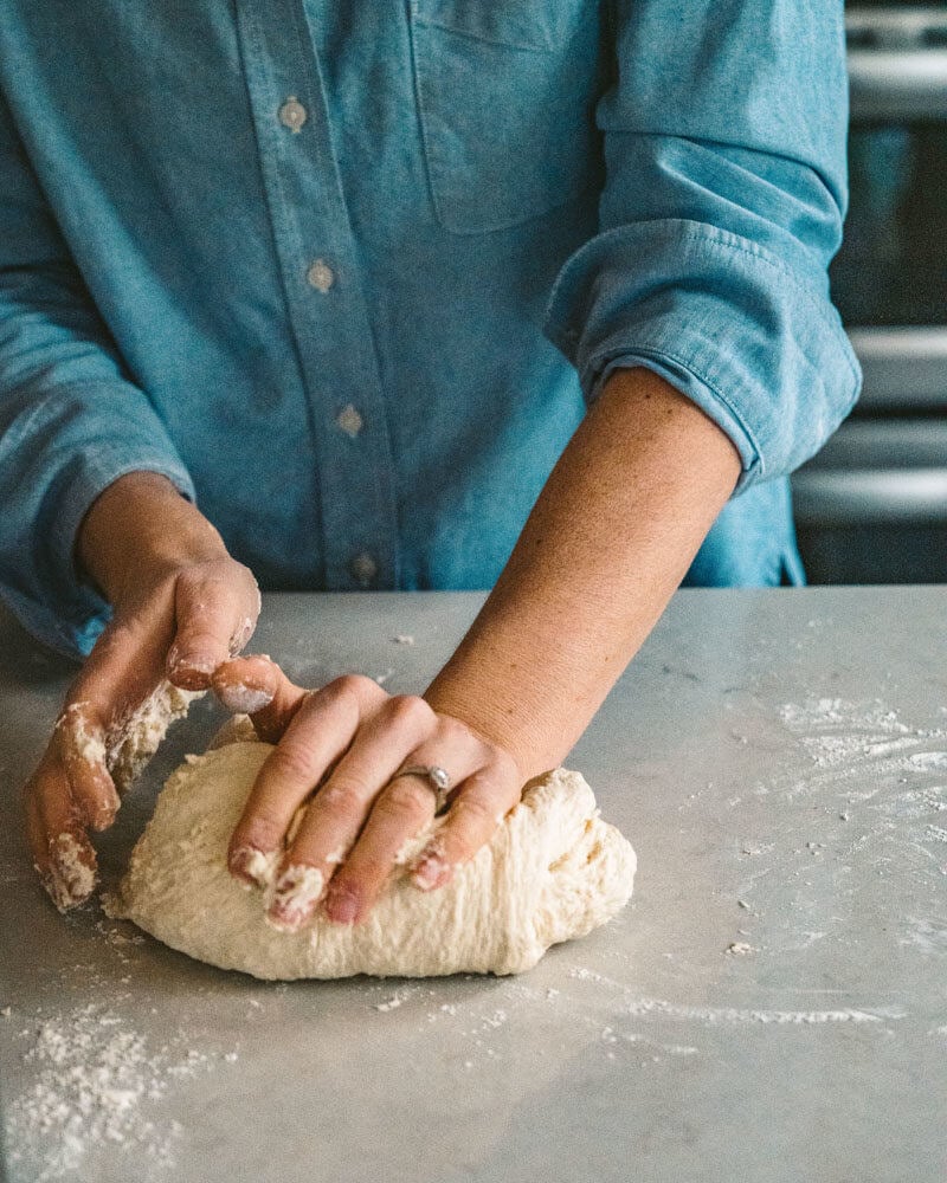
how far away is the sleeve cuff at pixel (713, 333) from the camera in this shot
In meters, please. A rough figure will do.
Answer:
0.81m
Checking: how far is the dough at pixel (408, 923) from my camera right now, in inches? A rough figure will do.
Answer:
28in
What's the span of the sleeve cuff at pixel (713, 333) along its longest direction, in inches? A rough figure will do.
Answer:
5in
